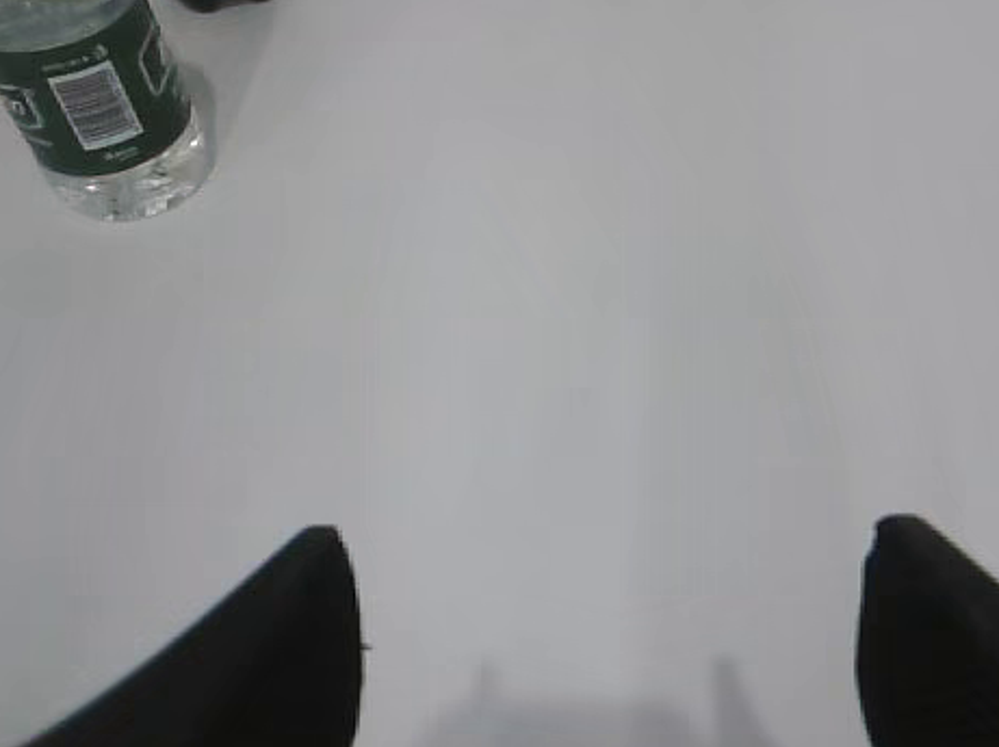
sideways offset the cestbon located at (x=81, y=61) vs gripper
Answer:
Left: 15.9cm.
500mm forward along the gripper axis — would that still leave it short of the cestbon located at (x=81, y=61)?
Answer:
No.
